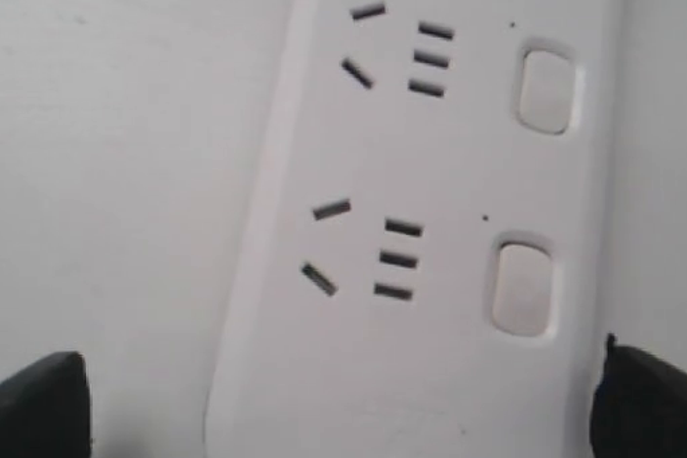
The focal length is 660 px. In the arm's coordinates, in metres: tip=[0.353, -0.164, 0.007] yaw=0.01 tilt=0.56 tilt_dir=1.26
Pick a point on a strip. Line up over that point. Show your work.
Strip: pixel (422, 302)
Spot straight below the gripper: (348, 423)
Error right in the picture ≈ 0.014 m
Error up in the picture ≈ 0.022 m
Picture right, in the arm's axes = (cos(yaw), sin(yaw)) = (cos(0.01), sin(0.01)) = (1.000, 0.010)
Picture up, in the arm's axes = (-sin(yaw), cos(yaw)) = (-0.010, 1.000)
Move = error right × picture right + error up × picture up = 0.014 × (1.000, 0.010) + 0.022 × (-0.010, 1.000) = (0.014, 0.022) m
Goal = tip + move = (0.353, -0.164) + (0.014, 0.022) = (0.367, -0.142) m
Length of the move = √(0.014² + 0.022²) = 0.026 m
Lined up already (within 0.02 m)? 0.026 ≥ 0.02, so no
